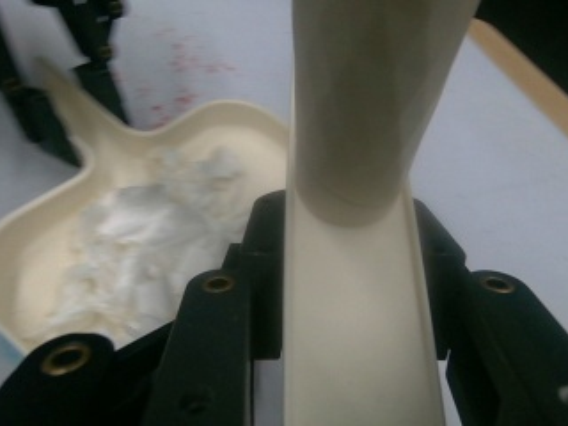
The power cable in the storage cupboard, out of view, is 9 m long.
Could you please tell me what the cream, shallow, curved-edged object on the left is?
It is a dustpan.
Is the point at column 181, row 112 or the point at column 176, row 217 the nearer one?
the point at column 176, row 217
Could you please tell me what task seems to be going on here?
Sweeping up white scraps
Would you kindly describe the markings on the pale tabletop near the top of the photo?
Scattered red smudges
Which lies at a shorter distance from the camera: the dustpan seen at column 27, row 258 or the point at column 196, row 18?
the dustpan seen at column 27, row 258
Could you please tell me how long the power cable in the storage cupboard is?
The power cable is 9 m long.
